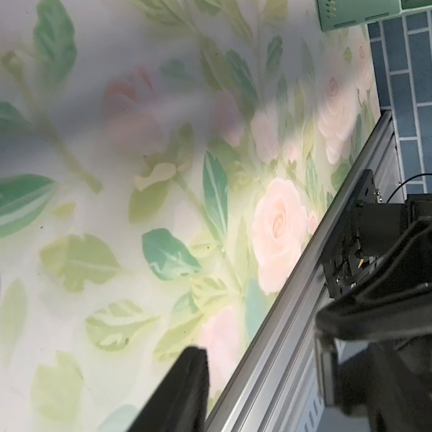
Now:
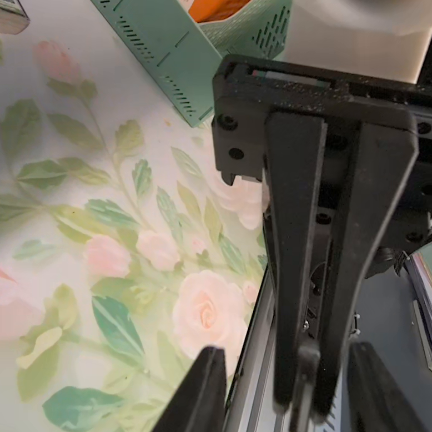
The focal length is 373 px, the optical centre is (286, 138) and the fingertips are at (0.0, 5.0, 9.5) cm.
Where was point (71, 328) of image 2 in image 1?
[183, 172]
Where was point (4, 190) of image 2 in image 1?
out of view
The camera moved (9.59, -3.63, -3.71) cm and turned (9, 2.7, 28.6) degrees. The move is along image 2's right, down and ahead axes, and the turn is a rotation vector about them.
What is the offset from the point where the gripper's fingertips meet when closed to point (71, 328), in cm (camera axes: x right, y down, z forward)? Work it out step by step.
Same point in image 1: (183, 172)
Lens distortion: small
Corrected for the turn = (183, 172) rotated by (-9, -2.7, -28.6) degrees = (206, 283)
Disparity in x = 206 − 71 = 135 px
Pixels from centre = 206 − 286 = -80 px
Depth = (focal length × move right − pixels from centre × move ahead) / disparity = (373 × 9.59 − (-80) × (-3.71)) / 135 = (3577.07 − 296.8) / 135 = 3280.27 / 135 = 24.3 cm
Right of the camera ≈ -14.0 cm
Down from the camera ≈ 11.5 cm
From the fingertips = (right, down, depth) − fingertips = (-14.0, 11.5, 24.3) − (0.0, 5.0, 9.5) = (-14.0, 6.5, 14.8) cm
Is that point where the fingertips would close? no
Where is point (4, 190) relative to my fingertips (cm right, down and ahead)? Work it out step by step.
Same point in image 1: out of view, so can't triangulate
Estimated depth ≈ 25.9 cm
Right of the camera ≈ -19.5 cm
Down from the camera ≈ 3.3 cm
From the fingertips = (right, down, depth) − fingertips = (-19.5, 3.3, 25.9) − (0.0, 5.0, 9.5) = (-19.5, -1.7, 16.4) cm
Is that point where the fingertips would close? no
